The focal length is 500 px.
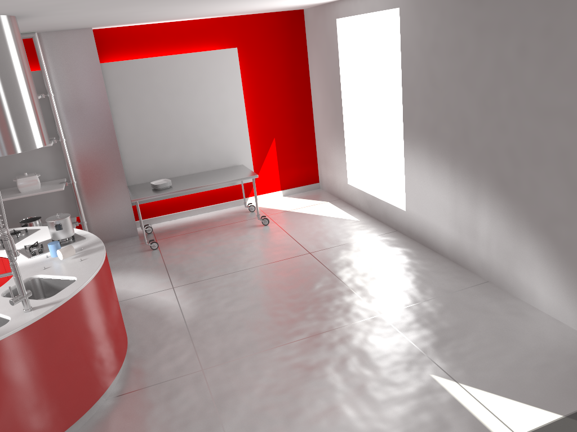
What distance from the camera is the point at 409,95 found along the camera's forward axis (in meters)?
5.00

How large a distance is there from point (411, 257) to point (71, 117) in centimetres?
424

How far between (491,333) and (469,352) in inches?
12.2

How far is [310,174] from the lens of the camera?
7.66 meters

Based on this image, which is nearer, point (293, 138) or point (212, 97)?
point (212, 97)

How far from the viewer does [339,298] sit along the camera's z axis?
14.7 feet

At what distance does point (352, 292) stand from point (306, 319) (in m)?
0.59

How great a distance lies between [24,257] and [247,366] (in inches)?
74.5

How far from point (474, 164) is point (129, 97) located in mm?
4146

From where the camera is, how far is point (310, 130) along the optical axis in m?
7.46

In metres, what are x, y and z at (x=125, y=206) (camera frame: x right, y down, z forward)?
(-2.11, -0.13, 6.45)

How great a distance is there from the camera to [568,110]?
333 centimetres

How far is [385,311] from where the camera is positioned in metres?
4.18

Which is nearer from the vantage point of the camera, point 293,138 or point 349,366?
point 349,366

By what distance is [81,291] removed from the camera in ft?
10.5

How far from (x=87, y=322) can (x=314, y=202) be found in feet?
14.2

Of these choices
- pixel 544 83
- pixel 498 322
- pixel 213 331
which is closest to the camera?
pixel 544 83

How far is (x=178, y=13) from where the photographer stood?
17.0ft

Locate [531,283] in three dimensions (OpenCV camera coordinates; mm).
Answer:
(1934, 536, 3975)

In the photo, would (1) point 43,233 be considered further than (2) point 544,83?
Yes

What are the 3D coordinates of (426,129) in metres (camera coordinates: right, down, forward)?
(1.34, -0.84, 4.85)

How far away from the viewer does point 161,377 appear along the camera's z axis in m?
3.66

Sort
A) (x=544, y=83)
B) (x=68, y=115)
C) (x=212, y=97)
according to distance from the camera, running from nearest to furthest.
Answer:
(x=544, y=83), (x=68, y=115), (x=212, y=97)
